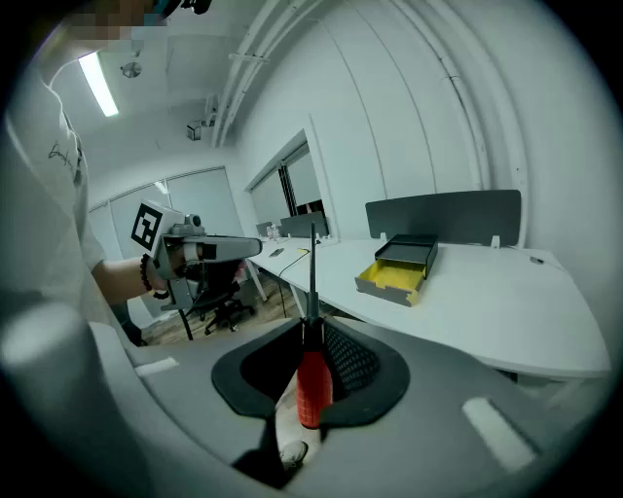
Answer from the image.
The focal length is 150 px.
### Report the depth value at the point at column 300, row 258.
96.8 cm

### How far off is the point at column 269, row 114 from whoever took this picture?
142.1 cm

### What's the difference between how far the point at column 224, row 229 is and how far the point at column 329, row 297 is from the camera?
215.0 cm

